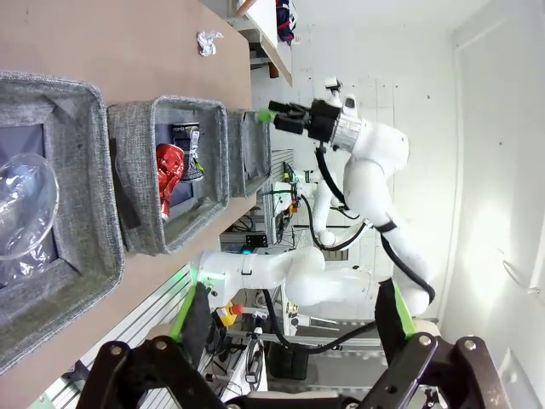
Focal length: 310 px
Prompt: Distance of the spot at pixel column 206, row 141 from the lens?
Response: 0.629 m from the camera.

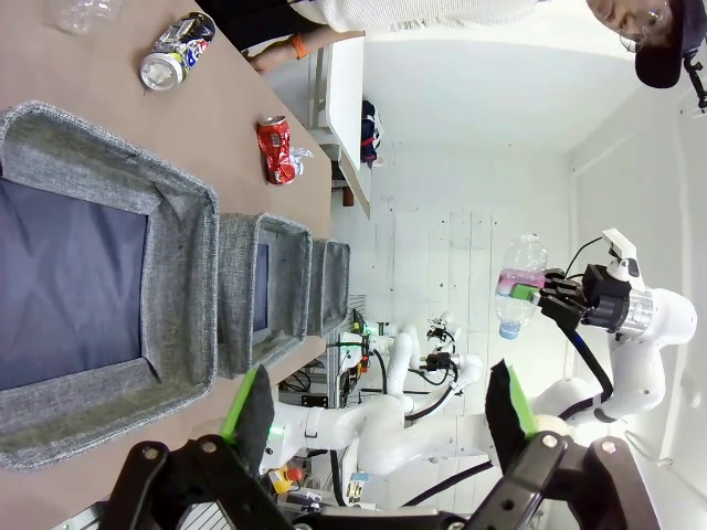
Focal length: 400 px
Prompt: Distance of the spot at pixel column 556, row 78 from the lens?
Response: 2.077 m from the camera.

